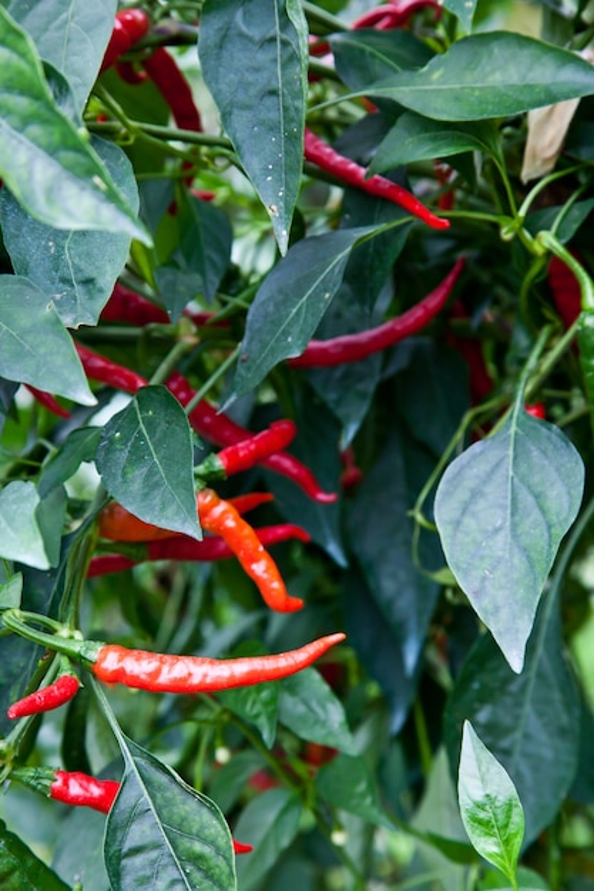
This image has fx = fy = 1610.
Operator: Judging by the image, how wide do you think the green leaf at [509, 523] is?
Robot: 3.8 centimeters
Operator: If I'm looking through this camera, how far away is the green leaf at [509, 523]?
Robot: 46.0 centimeters
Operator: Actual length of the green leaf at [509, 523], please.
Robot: 7.6 centimeters
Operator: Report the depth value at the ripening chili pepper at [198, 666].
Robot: 43.8 centimeters
